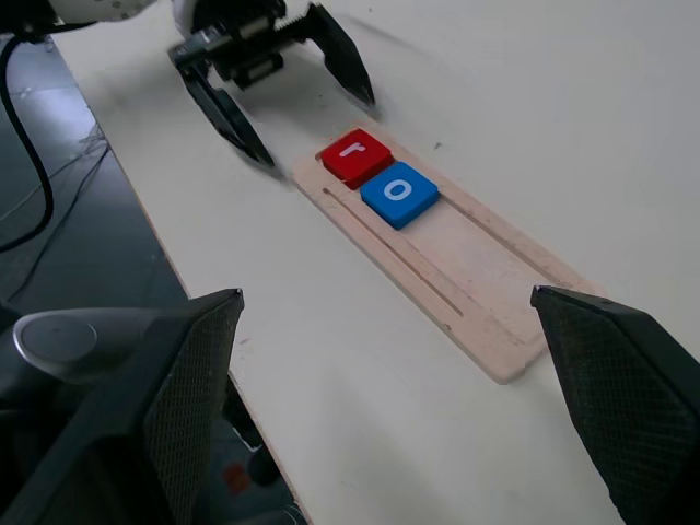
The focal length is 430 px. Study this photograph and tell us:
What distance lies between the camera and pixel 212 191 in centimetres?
27.0

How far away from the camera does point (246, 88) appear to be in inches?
12.49

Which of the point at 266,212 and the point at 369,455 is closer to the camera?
the point at 369,455

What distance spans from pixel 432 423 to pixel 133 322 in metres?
0.361

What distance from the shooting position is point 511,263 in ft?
0.692

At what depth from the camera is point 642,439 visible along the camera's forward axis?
6.6cm

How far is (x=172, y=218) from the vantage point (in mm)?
265

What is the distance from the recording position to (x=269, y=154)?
258mm

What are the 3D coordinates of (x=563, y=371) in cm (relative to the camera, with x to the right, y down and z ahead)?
(4.7, 2.3, 9.1)

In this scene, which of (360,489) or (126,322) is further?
(126,322)

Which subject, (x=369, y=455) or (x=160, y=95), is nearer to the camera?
(x=369, y=455)

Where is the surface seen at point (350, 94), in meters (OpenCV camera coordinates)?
(0.004, -0.117, 0.300)

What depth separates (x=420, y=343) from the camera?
0.653 feet

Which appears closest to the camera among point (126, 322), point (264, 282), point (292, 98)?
point (264, 282)

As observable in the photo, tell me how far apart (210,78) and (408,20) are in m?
0.161

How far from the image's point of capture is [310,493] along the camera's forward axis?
174 millimetres

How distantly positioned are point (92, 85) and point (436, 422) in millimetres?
376

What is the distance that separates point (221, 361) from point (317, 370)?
116 millimetres

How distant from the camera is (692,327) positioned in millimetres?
184

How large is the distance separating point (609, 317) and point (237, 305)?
7.8cm

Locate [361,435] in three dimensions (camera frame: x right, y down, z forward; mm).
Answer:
(7, 74, 182)

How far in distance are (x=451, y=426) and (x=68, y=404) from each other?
33.4 centimetres

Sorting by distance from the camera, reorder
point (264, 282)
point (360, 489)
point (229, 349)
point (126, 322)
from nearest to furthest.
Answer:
point (229, 349), point (360, 489), point (264, 282), point (126, 322)
